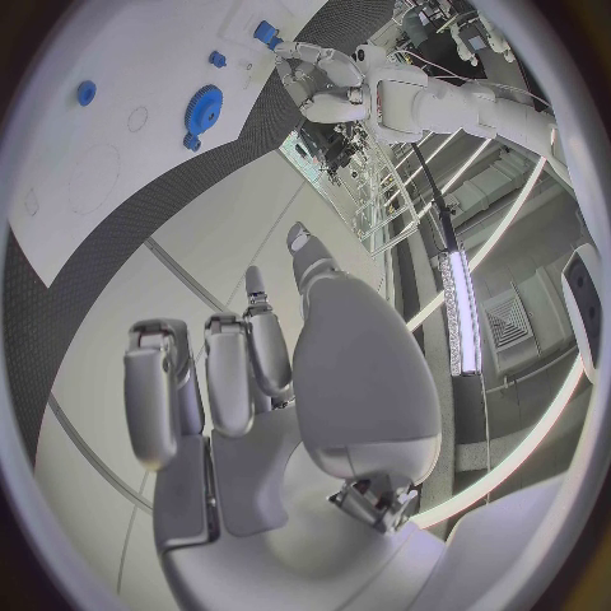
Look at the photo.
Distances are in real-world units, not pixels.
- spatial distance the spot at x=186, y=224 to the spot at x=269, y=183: 58.5 centimetres
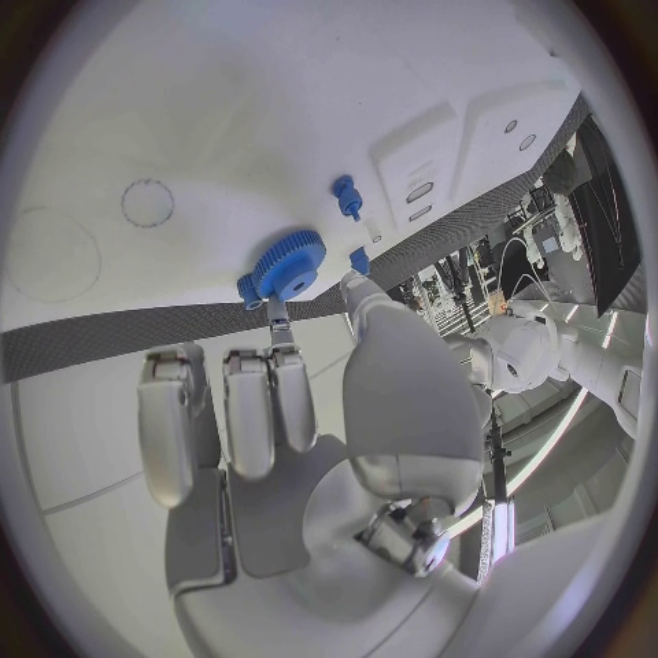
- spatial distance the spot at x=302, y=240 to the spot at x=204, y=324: 15.2 centimetres
